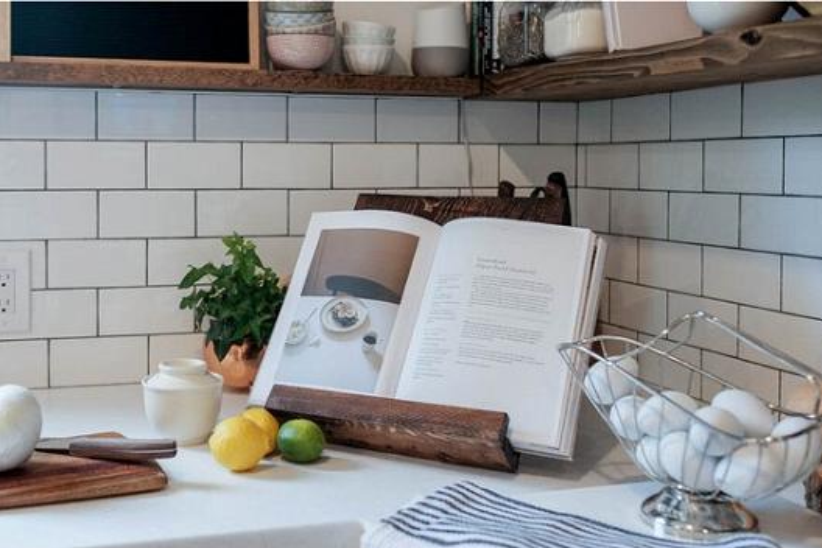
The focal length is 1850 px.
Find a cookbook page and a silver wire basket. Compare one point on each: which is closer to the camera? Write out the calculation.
Cookbook page: at (500, 323), depth ≈ 219.3 cm
Silver wire basket: at (692, 433), depth ≈ 184.5 cm
Depths: 184.5 < 219.3
Closer to the camera: silver wire basket
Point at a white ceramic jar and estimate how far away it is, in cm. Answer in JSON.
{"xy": [182, 400], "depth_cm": 219.4}
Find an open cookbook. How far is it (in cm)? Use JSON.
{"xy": [441, 316], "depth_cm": 223.2}
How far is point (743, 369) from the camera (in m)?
2.34
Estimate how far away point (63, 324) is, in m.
2.52
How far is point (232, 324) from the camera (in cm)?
245.7
